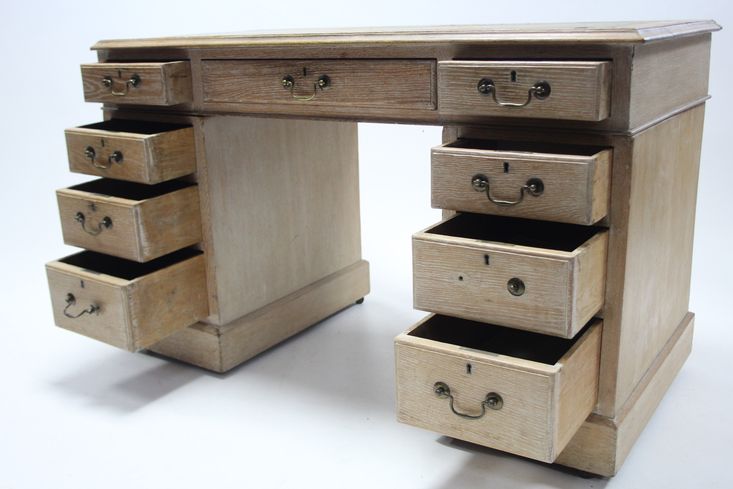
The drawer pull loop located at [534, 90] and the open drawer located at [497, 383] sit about 0.46 m from each other.
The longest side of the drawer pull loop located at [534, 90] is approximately 0.11 m.
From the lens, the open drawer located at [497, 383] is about 1.67 m away.
